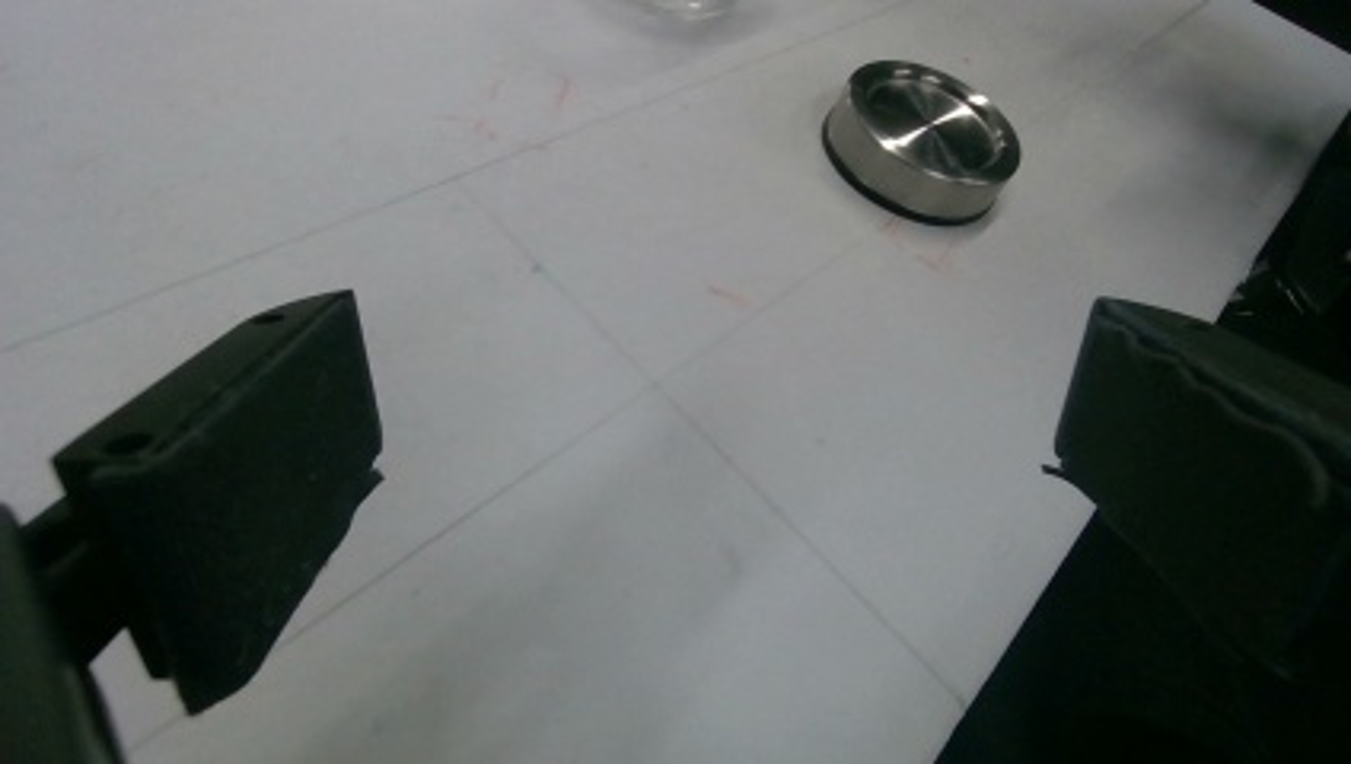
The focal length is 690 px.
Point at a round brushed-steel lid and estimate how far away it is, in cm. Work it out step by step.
Pixel: (922, 138)
Edges: (842, 94), (999, 192)
Span in pixels = √((999 − 842)² + (192 − 94)²) = 185 px
Physical span ≈ 6.8 cm
Distance = focal length × physical span ÷ span in pixels = 690 × 6.8 ÷ 185 = 25.4 cm
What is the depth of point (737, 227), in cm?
23.1
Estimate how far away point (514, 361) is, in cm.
18.2
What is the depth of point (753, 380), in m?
0.197
